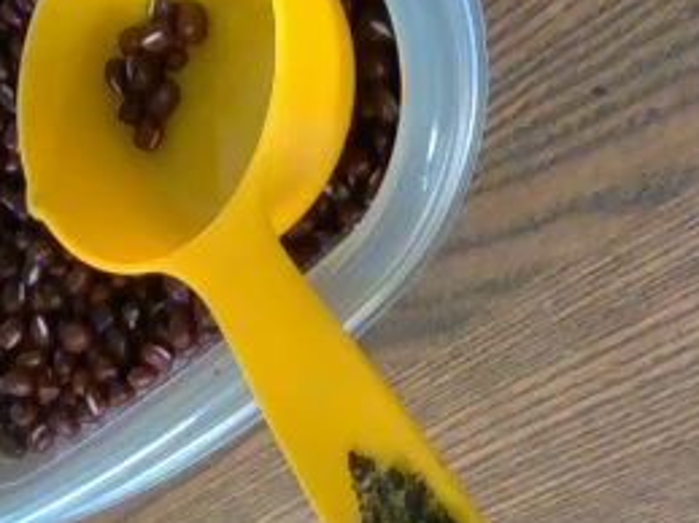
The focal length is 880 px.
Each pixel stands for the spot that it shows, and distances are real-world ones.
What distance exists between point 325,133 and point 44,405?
0.09 metres

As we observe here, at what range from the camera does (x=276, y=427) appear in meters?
0.12

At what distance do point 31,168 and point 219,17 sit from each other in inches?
1.82

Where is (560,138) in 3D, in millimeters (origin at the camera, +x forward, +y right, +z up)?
(184, 41, 25)

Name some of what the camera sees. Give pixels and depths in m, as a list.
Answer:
- yellow scoop (187,82): 0.170 m

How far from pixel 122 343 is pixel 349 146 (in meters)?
0.06

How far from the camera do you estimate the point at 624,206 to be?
18.3cm

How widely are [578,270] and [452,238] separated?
0.087ft

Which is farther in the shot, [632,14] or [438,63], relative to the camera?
[632,14]

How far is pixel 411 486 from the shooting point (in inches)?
4.56

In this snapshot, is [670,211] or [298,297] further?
[670,211]

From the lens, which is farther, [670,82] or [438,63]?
[670,82]

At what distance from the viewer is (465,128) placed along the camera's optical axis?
120 millimetres

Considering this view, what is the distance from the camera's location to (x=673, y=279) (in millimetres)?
184

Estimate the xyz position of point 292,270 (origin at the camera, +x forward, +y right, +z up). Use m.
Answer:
(0.123, -0.008, -0.001)

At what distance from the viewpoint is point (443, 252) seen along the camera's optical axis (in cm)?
19.7

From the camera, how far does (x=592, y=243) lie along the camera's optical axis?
0.19m

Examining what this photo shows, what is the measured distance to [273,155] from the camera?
5.04 inches
